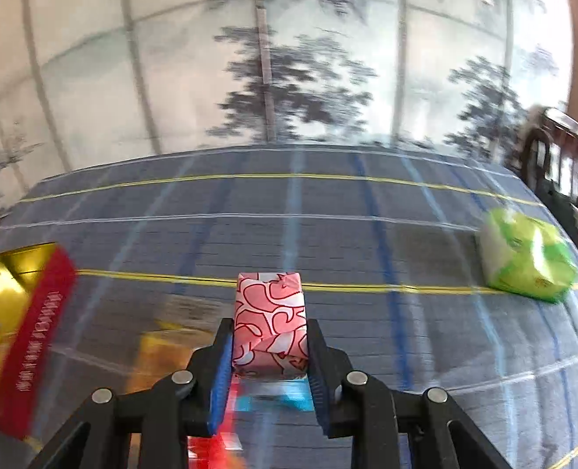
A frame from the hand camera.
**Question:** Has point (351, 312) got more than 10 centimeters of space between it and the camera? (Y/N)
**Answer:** Y.

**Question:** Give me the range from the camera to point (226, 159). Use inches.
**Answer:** It's about 18.8 inches away.

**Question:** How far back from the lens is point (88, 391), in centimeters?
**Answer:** I'd estimate 15.4 centimeters.

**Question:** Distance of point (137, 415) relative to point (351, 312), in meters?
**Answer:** Somewhere around 0.196 meters.

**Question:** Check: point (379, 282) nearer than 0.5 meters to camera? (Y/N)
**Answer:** Y.

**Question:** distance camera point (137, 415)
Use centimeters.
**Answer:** Maybe 5.5 centimeters.

